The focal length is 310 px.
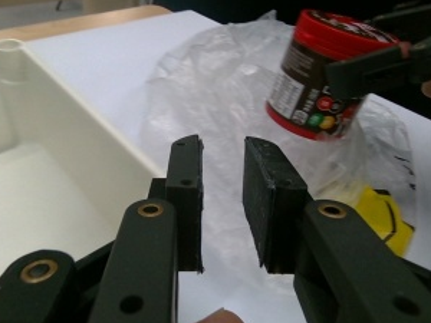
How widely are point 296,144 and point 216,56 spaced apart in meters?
0.094

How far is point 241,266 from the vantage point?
0.663ft

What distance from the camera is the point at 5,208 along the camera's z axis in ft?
0.651

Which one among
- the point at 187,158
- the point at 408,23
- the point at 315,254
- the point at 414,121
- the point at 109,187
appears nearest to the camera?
the point at 315,254

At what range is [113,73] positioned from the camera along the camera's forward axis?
35.1cm

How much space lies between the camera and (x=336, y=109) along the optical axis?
210mm

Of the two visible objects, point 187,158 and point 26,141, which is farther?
point 26,141

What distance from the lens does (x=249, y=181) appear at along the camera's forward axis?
0.100 metres

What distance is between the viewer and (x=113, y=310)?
46 mm

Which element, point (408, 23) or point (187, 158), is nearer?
point (187, 158)

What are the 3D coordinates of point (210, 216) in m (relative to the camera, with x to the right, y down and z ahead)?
(-0.004, 0.039, 0.223)

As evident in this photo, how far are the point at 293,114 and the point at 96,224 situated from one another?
153 millimetres

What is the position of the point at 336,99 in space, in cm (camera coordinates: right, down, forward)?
(7.7, -3.9, 20.4)

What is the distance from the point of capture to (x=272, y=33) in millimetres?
312

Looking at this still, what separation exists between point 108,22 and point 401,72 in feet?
1.442

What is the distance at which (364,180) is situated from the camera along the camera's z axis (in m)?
0.241

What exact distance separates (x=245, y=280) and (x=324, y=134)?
11.1cm
